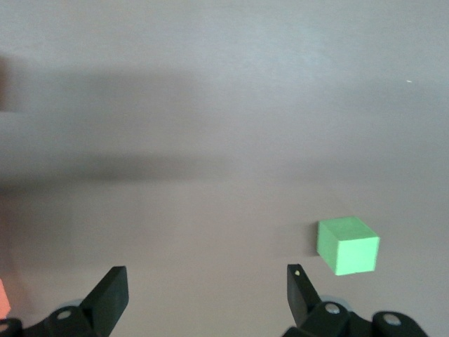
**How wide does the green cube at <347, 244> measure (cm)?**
Approx. 9.4 cm.

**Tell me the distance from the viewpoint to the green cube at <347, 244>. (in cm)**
Approx. 37.5 cm.

